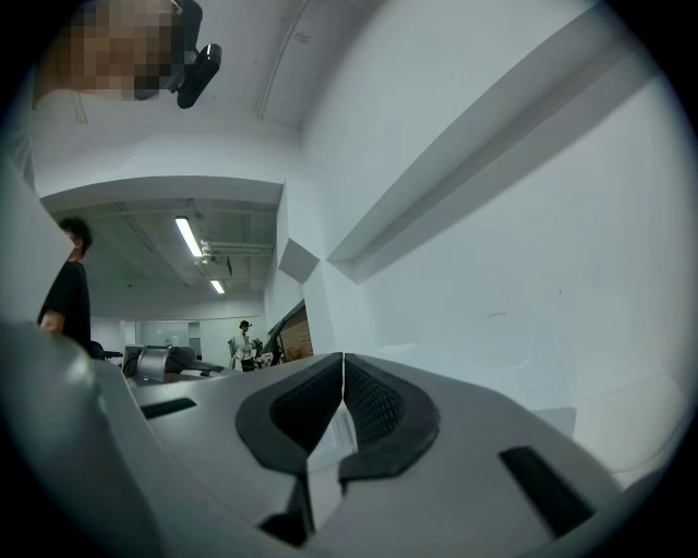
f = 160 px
**Say whether point x=278, y=305 is located less than 4000 mm from the camera that shot this. (yes/no)**
yes

**Is point x=212, y=315 nearer to the camera than point x=489, y=324, or the other way round?**
point x=489, y=324

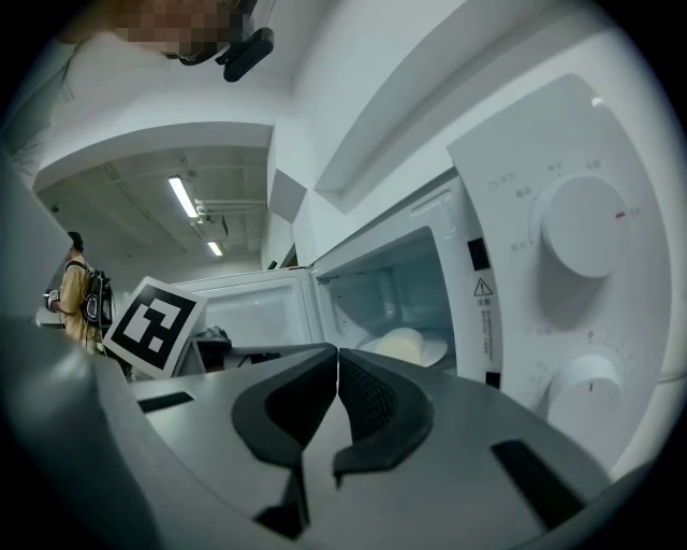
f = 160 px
**Say whether point x=309, y=178 is located less than 500 mm from the camera that shot this. (yes/no)**
no

**Is point x=234, y=243 nearer to the camera than the bun at x=402, y=345, or the other way round?**
the bun at x=402, y=345

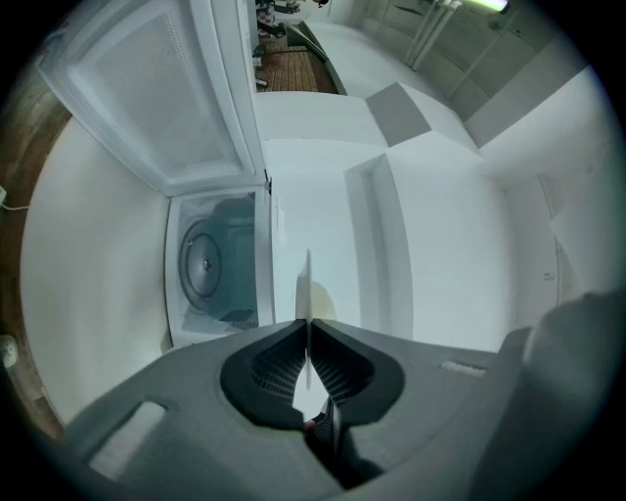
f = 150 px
**Say whether point x=265, y=254 is located less than 100 mm from the camera that shot this. (yes/no)**
no

**Is the bare turntable at x=206, y=263 nearer to the camera than point x=183, y=184, or the other way round?**
point x=183, y=184

